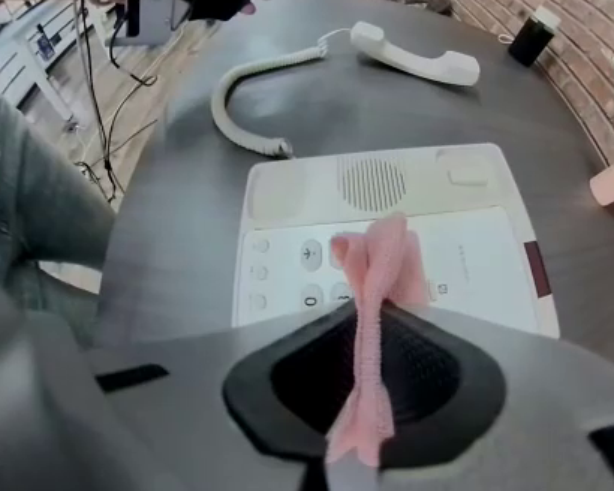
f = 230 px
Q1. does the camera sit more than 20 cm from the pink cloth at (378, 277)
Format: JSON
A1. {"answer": false}

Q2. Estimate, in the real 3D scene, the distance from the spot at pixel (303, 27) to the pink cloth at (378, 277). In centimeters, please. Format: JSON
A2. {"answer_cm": 41.6}

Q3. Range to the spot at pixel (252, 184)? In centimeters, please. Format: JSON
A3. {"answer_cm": 17.6}

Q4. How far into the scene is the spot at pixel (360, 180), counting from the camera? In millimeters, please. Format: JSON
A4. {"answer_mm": 151}

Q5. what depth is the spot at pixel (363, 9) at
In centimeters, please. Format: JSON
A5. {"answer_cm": 30.0}

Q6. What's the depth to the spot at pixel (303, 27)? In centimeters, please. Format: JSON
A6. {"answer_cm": 27.5}

